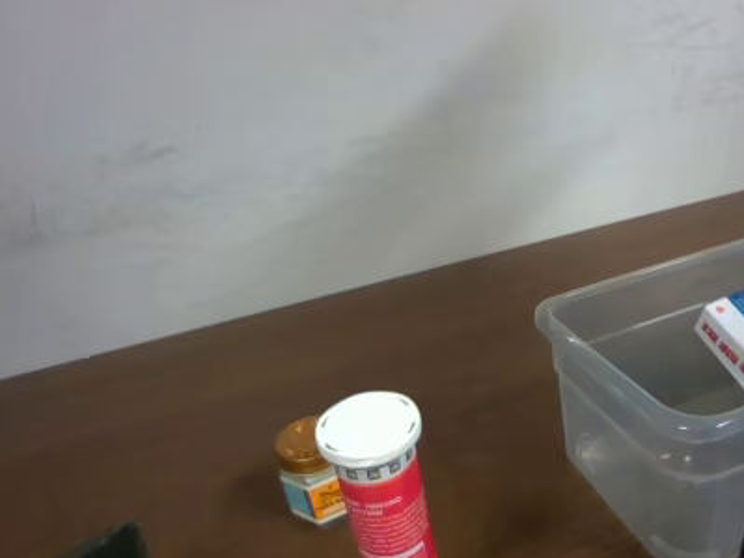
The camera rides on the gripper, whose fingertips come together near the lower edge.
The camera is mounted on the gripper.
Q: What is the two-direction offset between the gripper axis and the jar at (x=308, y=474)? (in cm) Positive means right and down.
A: -7.7, 14.1
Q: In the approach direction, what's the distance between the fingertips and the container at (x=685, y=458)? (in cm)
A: 12.9
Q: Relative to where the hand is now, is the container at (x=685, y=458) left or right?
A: right
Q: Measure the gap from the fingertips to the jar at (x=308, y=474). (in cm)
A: 25.2
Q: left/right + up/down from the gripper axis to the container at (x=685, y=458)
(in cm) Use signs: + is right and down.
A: 9.7, 8.0
